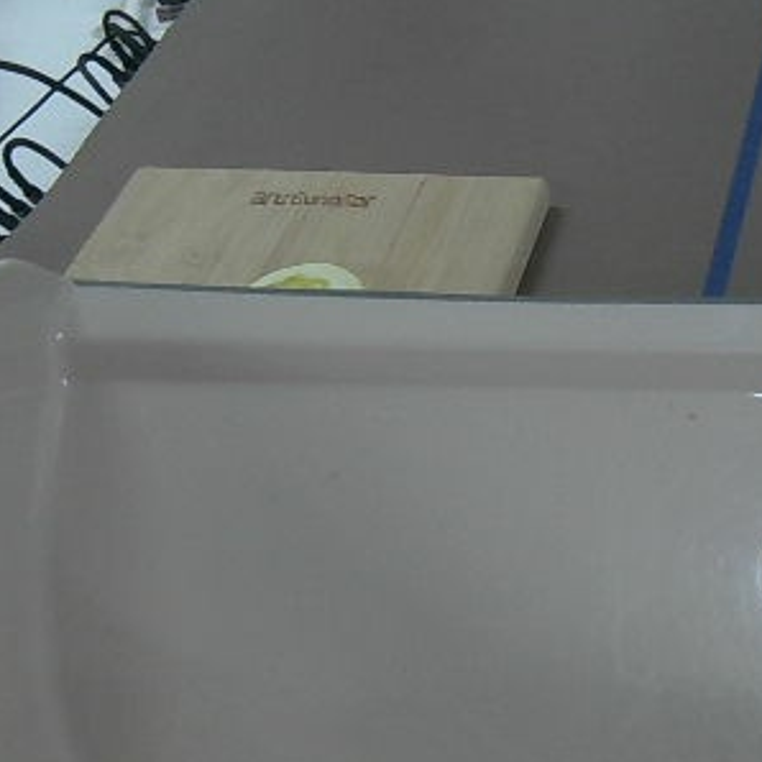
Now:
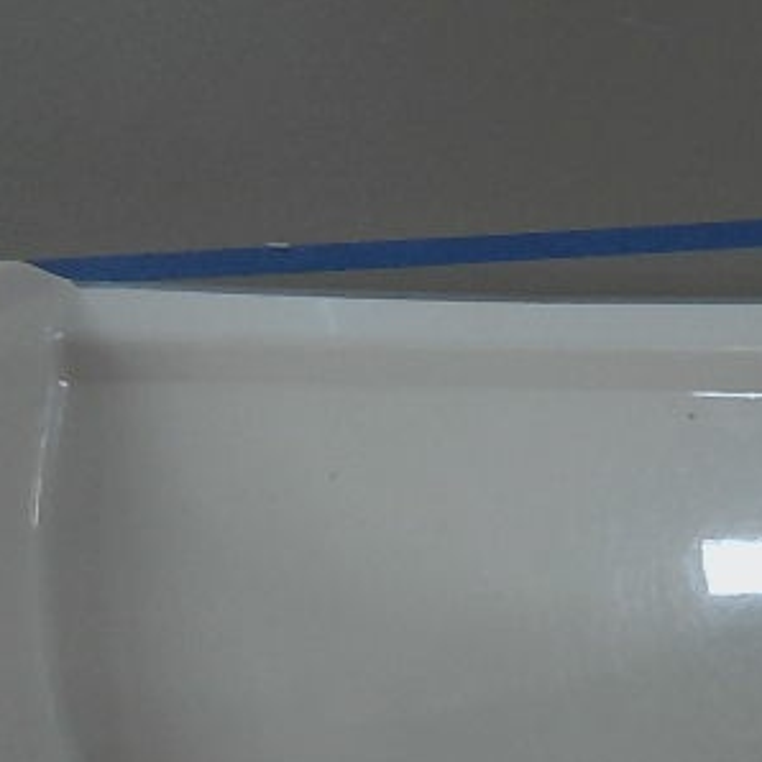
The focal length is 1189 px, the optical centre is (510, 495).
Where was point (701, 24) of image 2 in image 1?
out of view
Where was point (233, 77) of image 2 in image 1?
out of view
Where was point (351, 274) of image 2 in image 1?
out of view
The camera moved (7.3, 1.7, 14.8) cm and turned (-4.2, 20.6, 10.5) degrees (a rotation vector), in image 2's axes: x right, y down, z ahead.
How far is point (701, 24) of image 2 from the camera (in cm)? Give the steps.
Match in image 1: out of view, so can't triangulate
Estimated depth ≈ 37.3 cm
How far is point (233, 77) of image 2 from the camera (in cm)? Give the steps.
Match in image 1: out of view, so can't triangulate
Estimated depth ≈ 36.1 cm
